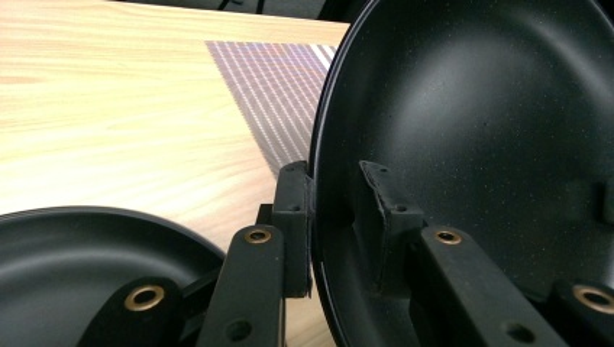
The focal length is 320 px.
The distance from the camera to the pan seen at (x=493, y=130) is 6 inches.
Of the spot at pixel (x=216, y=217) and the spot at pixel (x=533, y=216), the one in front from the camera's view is the spot at pixel (x=533, y=216).
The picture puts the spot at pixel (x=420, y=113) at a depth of 6 inches.
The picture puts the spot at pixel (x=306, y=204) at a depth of 3 inches.
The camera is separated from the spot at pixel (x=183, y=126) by 11 inches.
